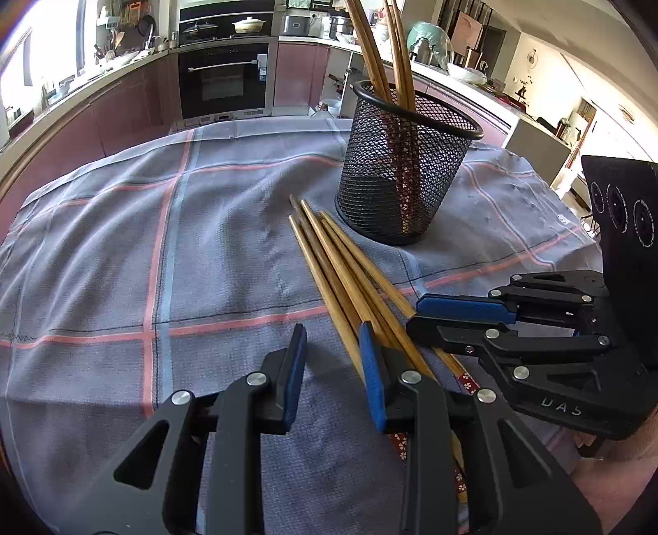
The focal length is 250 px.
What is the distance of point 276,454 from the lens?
90 millimetres

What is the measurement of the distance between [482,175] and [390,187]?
0.226 m

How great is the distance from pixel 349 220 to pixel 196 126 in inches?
92.25

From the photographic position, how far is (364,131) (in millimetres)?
135

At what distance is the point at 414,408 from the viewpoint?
0.211 ft

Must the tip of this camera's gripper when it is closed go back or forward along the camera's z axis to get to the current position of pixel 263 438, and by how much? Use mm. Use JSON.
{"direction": "back", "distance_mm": 37}

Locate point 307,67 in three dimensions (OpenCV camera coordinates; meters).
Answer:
(-0.207, -1.709, 1.682)

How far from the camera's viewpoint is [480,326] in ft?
0.350

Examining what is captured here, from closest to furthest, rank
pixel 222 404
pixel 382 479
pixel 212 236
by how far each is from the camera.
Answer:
pixel 222 404 → pixel 382 479 → pixel 212 236

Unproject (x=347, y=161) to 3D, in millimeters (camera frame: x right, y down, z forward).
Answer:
(11, -71, 162)

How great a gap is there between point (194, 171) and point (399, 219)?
181 millimetres

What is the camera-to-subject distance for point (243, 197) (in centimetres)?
17.9

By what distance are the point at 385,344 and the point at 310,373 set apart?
0.135 ft

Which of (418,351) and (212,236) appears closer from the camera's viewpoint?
(418,351)

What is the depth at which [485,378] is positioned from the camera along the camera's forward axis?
12.5 centimetres

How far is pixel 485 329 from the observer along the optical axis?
0.345 feet

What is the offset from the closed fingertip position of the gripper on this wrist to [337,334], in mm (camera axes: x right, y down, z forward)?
(3, 2, 2)

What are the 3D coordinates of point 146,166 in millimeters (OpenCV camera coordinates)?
(-185, -100, 188)

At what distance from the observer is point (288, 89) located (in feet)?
5.965

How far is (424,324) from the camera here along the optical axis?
127mm

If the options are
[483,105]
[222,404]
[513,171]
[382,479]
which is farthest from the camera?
[483,105]

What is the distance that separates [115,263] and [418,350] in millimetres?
205

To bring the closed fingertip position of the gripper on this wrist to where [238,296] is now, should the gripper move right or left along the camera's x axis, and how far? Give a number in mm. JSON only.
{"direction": "left", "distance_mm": 52}

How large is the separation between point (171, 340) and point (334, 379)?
8.8 centimetres

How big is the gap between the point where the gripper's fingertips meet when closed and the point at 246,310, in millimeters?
47

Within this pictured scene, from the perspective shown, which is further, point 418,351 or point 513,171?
point 513,171

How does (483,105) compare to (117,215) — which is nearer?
(117,215)
